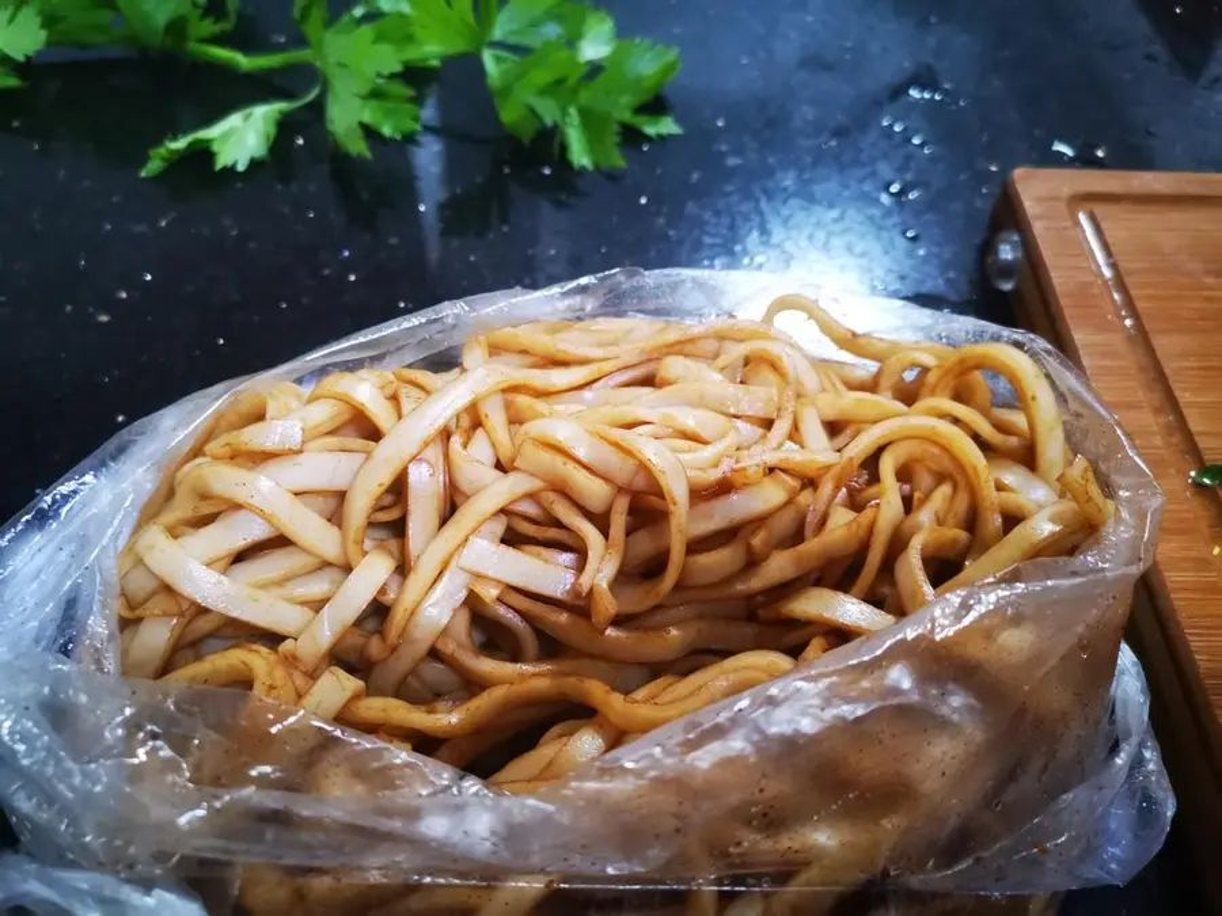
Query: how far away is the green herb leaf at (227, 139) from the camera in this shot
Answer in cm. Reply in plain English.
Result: Estimated at 40.8 centimetres.
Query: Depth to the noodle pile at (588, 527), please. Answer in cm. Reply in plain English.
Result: It's about 29.2 centimetres away.
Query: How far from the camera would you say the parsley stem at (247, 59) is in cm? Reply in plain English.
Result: It's 43.0 centimetres away.
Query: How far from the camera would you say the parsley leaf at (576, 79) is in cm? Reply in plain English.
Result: I'd estimate 40.6 centimetres.
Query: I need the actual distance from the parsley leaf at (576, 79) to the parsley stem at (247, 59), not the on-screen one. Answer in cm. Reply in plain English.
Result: My estimate is 9.4 centimetres.
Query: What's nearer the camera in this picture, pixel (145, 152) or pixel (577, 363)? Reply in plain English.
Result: The nearer one is pixel (577, 363).
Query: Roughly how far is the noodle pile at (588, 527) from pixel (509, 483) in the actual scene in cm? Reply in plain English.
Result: Somewhere around 1.7 centimetres.
